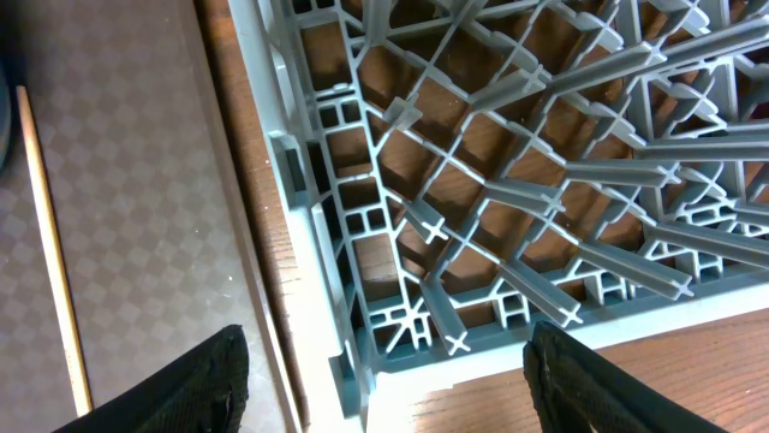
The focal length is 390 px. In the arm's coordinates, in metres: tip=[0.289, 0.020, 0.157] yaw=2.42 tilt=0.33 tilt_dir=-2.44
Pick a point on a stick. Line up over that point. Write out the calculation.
Stick: at (49, 233)
Where the gripper would land: (369, 243)
Offset right in the image ≈ -0.206 m
Offset up in the image ≈ 0.005 m
Image right, in the arm's axes = (cos(yaw), sin(yaw)) = (cos(2.42), sin(2.42)) = (-0.751, 0.661)
Image up, in the arm's axes = (-sin(yaw), cos(yaw)) = (-0.661, -0.751)
Move = offset right × image right + offset up × image up = -0.206 × (-0.751, 0.661) + 0.005 × (-0.661, -0.751) = (0.151, -0.140) m
Goal = tip + move = (0.289, 0.020) + (0.151, -0.140) = (0.440, -0.120) m
Length of the move = √(0.151² + (-0.140)²) = 0.206 m
Lined up before the move (within 0.02 m)? 0.206 ≥ 0.02, so no
